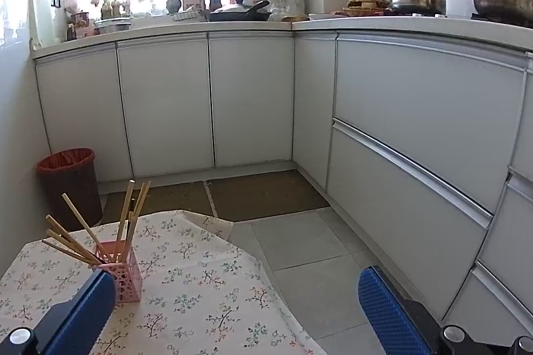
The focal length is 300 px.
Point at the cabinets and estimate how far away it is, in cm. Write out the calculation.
Pixel: (169, 103)
Edges: (123, 109), (210, 100)
Size in pixels = √((210 - 123)² + (109 - 100)²) = 87 px
Physical size ≈ 39.4 cm
Distance = focal length · physical size / size in pixels = 300 · 39.4 / 87 = 135.9 cm
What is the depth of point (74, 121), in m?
1.22
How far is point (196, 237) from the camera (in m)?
0.69
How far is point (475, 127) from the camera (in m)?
0.47
